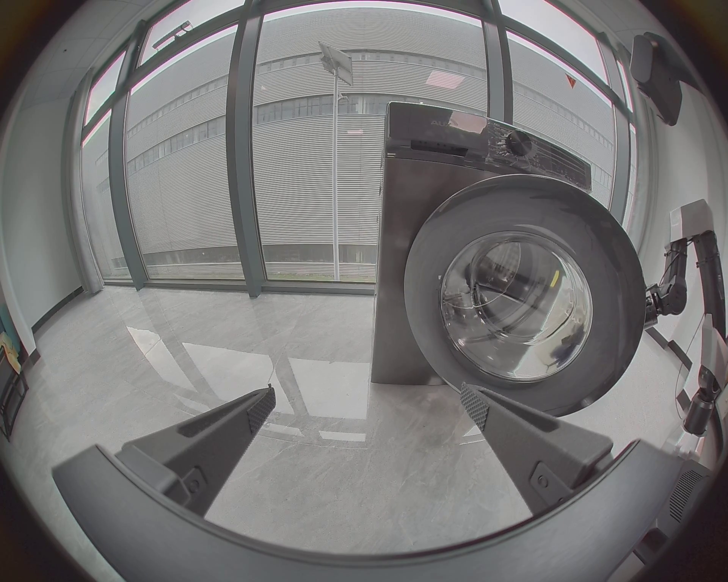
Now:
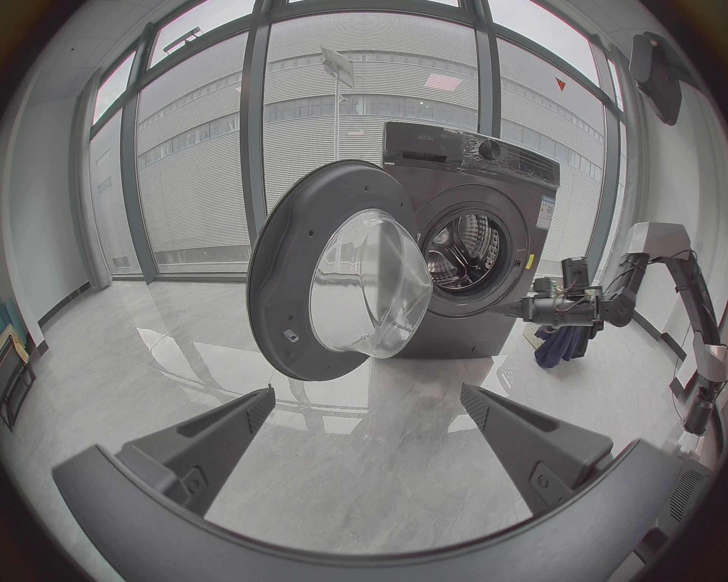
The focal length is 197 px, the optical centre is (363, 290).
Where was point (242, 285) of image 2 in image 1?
[231, 295]
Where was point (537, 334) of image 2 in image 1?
[552, 355]
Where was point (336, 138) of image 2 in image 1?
[334, 137]
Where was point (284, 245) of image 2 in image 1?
moved
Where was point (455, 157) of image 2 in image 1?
[478, 150]
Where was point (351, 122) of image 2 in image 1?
[350, 120]
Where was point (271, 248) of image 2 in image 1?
moved
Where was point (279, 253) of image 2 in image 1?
moved
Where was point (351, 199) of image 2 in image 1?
moved
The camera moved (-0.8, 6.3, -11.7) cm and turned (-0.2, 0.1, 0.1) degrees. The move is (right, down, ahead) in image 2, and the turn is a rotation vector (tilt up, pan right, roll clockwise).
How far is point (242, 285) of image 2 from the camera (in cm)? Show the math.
In image 1: (231, 295)
Lens distortion: too large to triangulate
Estimated depth ≈ 139.1 cm
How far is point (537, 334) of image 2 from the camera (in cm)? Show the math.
In image 1: (552, 355)
Lens distortion: too large to triangulate
Estimated depth ≈ 74.0 cm
